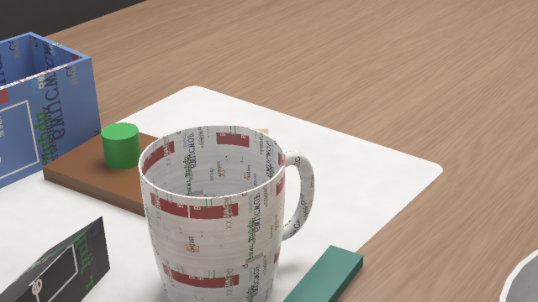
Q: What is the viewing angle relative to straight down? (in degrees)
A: roughly 60°
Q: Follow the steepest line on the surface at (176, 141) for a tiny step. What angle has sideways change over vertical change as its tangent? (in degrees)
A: roughly 0°
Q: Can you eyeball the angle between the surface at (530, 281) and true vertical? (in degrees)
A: roughly 12°
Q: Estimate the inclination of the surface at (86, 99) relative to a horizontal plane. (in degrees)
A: roughly 90°
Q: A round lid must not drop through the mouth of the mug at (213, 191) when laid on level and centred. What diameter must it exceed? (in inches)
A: roughly 3 inches
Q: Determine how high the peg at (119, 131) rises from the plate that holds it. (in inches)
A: roughly 1 inch
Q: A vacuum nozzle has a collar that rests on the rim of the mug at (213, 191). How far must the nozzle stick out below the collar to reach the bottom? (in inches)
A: roughly 4 inches
